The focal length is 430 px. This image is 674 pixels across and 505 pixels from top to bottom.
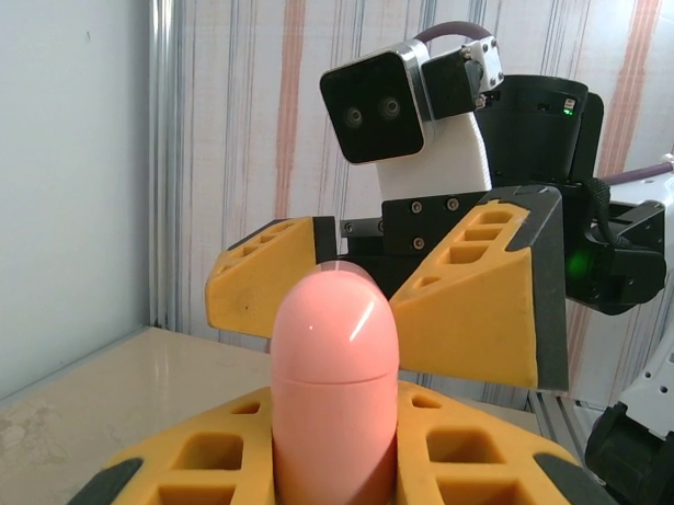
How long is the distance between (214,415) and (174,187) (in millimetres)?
844

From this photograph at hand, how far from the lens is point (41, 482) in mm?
447

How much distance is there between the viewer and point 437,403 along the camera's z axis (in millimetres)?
79

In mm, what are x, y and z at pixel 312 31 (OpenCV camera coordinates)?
(-41, -377, 720)

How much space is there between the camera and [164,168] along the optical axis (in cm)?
83.0

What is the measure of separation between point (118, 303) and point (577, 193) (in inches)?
34.30

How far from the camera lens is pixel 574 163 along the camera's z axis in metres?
0.240

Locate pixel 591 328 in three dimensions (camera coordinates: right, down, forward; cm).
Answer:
(41.0, 12.2, 69.1)

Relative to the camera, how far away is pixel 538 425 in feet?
2.101

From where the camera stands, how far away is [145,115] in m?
0.852

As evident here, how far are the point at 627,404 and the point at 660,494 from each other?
7.2 cm

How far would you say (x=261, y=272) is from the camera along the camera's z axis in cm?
16.4

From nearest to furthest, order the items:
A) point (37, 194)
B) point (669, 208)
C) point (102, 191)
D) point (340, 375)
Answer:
point (340, 375) < point (669, 208) < point (37, 194) < point (102, 191)

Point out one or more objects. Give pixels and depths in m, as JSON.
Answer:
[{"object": "charging case", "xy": [334, 396], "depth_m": 0.062}]

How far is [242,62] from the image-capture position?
76.2cm

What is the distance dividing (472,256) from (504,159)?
0.131 metres

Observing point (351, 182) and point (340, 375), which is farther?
point (351, 182)

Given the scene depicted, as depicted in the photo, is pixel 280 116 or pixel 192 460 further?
pixel 280 116
